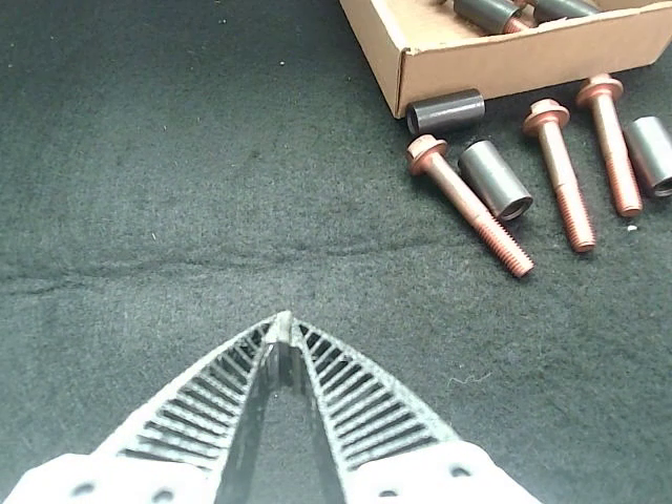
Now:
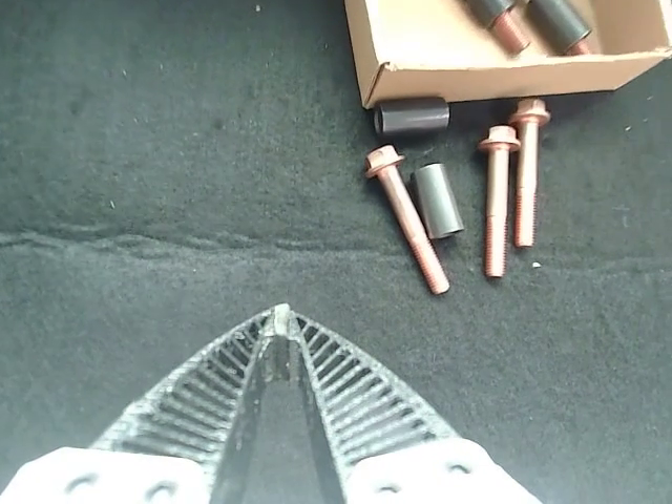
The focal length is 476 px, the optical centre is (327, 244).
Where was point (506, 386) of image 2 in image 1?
[644, 374]
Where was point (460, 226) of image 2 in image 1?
[525, 193]
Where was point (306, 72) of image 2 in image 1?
[334, 102]
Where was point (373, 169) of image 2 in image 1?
[415, 159]
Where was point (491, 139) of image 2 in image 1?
[534, 113]
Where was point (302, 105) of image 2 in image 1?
[335, 127]
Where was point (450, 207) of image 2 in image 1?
[509, 178]
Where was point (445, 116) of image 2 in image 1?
[480, 104]
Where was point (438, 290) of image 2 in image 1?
[521, 270]
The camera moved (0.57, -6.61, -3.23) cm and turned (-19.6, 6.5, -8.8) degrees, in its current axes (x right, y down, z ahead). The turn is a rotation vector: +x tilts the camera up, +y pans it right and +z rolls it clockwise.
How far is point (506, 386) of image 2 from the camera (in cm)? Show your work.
Same point in image 1: (644, 374)
Lens distortion: small
Corrected for the turn = (644, 374) rotated by (19.6, -6.5, 8.8) degrees = (550, 244)
Shift in y = 244 − 386 = -142 px
Pixels from centre = 244 − 244 = 0 px
Depth = (focal length × move down − pixels from centre × move ahead) ÷ shift = (476 × (-6.61) − 0 × (-3.23)) ÷ (-142) = (-3146.36 − 0) ÷ (-142) = -3146.36 ÷ (-142) = 22.2 cm
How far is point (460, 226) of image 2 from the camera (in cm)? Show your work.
Same point in image 1: (525, 193)
Lens distortion: small
Corrected for the turn = (525, 193) rotated by (19.6, -6.5, 8.8) degrees = (497, 51)
Shift in y = 51 − 226 = -175 px
Pixels from centre = 51 − 244 = -193 px
Depth = (focal length × move down − pixels from centre × move ahead) ÷ shift = (476 × (-6.61) − (-193) × (-3.23)) ÷ (-175) = (-3146.36 − 623.39) ÷ (-175) = -3769.75 ÷ (-175) = 21.5 cm
